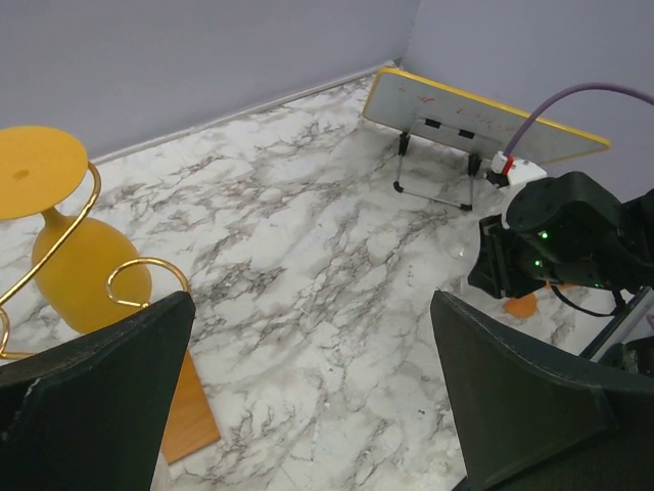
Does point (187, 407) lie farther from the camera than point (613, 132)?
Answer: no
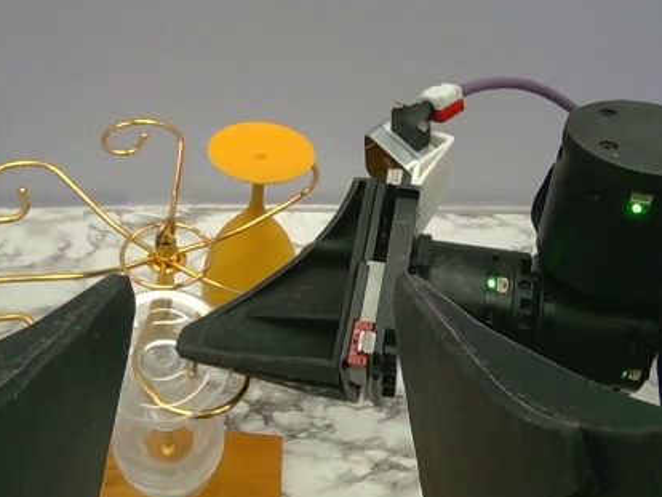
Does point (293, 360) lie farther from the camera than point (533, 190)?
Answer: no
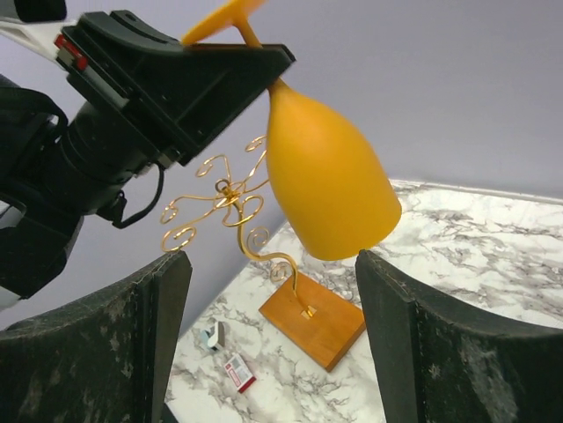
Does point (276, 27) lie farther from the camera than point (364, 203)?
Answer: yes
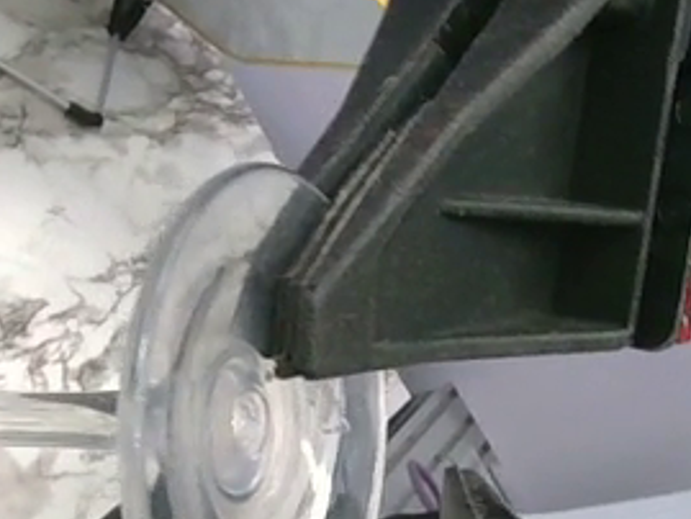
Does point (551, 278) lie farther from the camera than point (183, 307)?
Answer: yes
